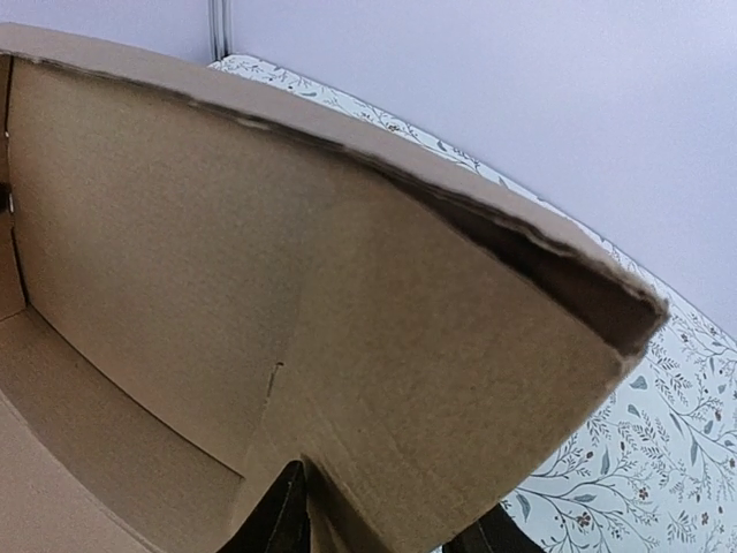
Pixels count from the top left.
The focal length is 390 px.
(1) what is distance of pixel (592, 106) to the camera
(in millimetres) A rough figure will do. Spell it out.
Solution: Four hundred three millimetres.
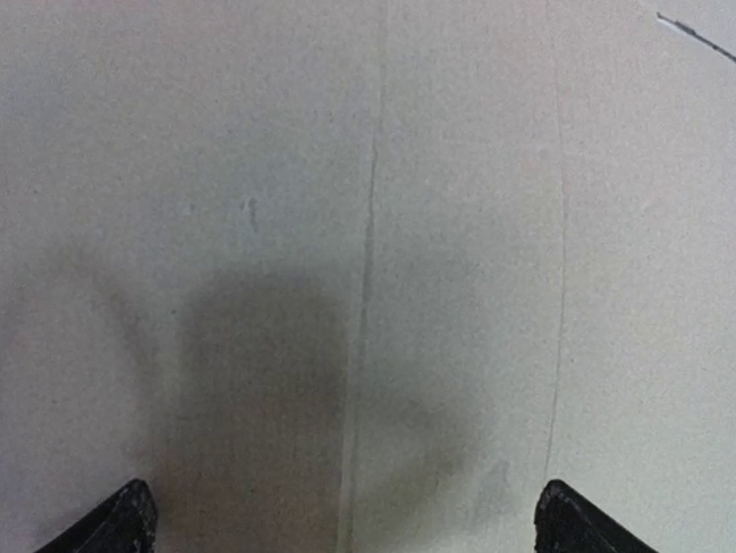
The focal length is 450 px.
(2) what is distance of pixel (723, 365) to the camera
(in millimetres) A rough figure will do. Spell it out.
Solution: One hundred forty-eight millimetres.
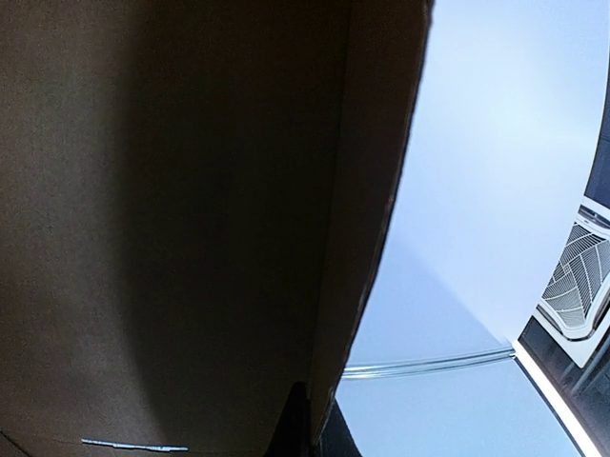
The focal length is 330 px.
(3) what is distance of pixel (370, 429) to the camera
(in millimetres) A rough figure will do. Spell it out.
Solution: Six hundred twenty-eight millimetres.
